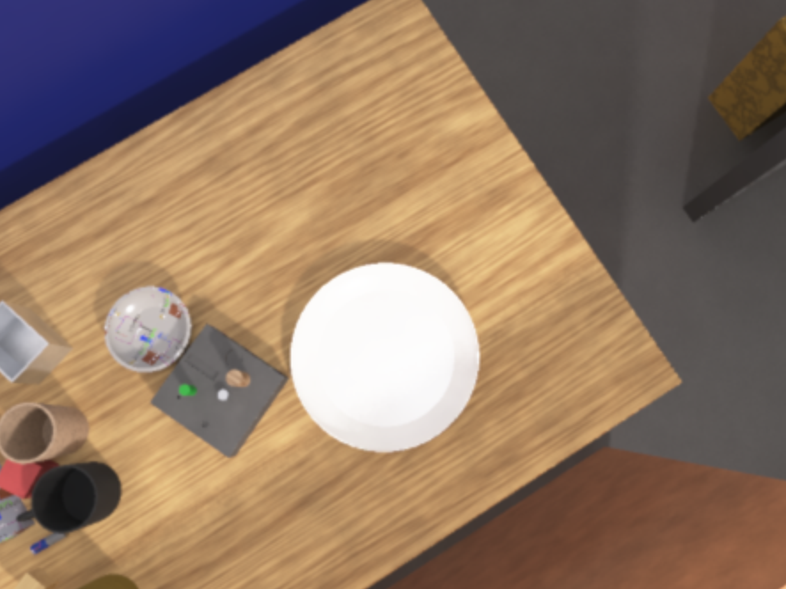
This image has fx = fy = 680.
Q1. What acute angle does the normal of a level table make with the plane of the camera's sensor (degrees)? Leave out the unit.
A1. 80

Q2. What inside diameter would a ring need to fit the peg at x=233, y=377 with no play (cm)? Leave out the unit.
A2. 2

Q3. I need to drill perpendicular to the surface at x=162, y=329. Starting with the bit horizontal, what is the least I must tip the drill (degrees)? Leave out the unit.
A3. 90

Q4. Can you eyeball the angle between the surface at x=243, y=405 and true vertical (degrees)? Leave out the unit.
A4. 90

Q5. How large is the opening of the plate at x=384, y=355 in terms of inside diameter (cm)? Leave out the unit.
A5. 27

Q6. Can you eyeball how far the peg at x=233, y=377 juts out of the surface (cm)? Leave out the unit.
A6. 5

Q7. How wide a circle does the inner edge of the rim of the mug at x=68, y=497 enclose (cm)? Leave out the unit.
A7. 8

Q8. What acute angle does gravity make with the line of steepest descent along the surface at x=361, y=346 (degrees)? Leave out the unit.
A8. 90

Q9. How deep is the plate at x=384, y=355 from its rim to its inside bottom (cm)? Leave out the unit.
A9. 3

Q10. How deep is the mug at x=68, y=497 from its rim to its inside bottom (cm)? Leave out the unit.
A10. 7

